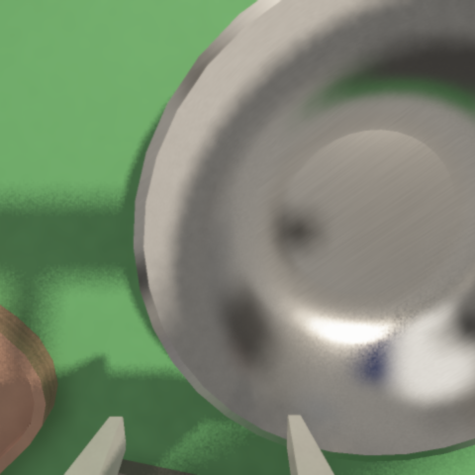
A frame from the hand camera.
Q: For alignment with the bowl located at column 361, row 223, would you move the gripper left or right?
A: Right.
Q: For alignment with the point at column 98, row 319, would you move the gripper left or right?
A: Left.
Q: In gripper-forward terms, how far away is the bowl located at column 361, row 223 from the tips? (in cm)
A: 5.8 centimeters.
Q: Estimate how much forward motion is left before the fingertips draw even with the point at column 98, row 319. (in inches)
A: 2.5 inches.
